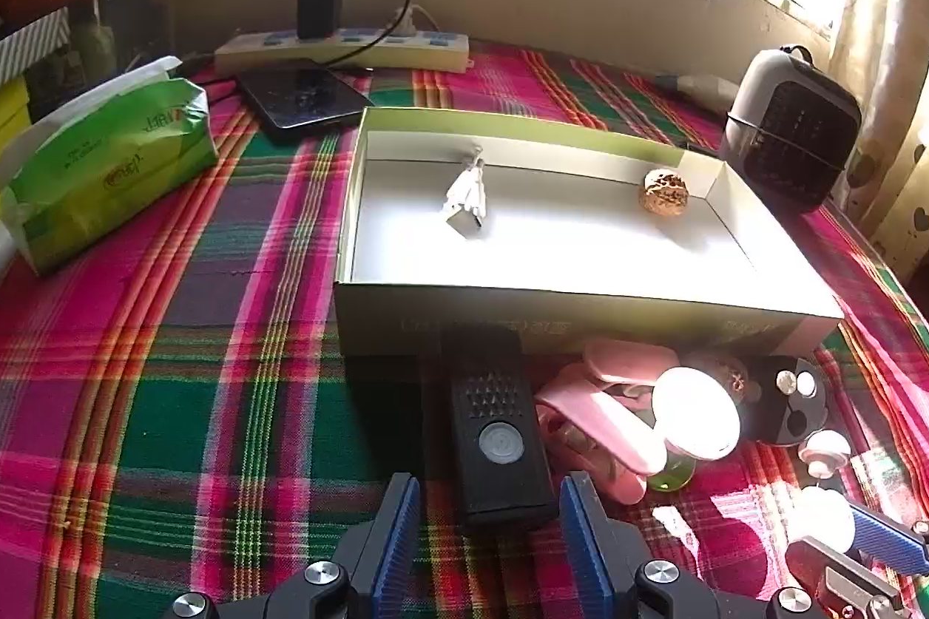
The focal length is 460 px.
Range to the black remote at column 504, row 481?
about 4.8 inches

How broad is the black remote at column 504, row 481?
about 1.0 inches

